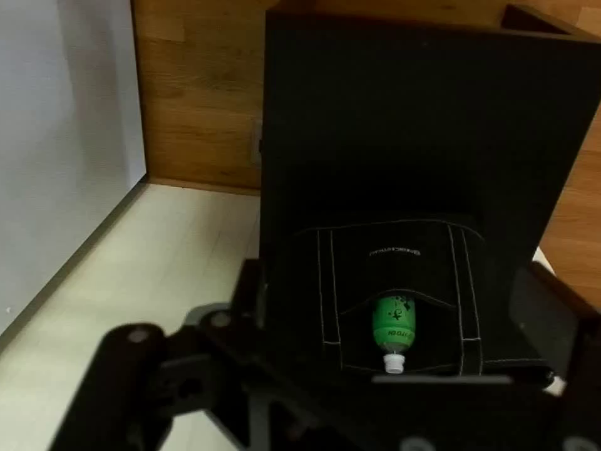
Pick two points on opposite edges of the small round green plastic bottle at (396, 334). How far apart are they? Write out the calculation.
Actual size ≈ 5.9 cm
Endpoints: (374, 334), (414, 334)
Size in pixels = 414 - 374 = 40 px
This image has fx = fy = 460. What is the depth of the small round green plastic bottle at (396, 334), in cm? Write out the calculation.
Depth = focal length · actual size / size in pixels = 460 · 5.9 / 40 = 67.8 cm
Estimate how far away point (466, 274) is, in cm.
73.8
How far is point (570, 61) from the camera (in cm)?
70.2
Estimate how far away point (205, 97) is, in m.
1.274
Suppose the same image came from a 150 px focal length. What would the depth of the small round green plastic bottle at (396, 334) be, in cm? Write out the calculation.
Depth = focal length · actual size / size in pixels = 150 · 5.9 / 40 = 22.1 cm
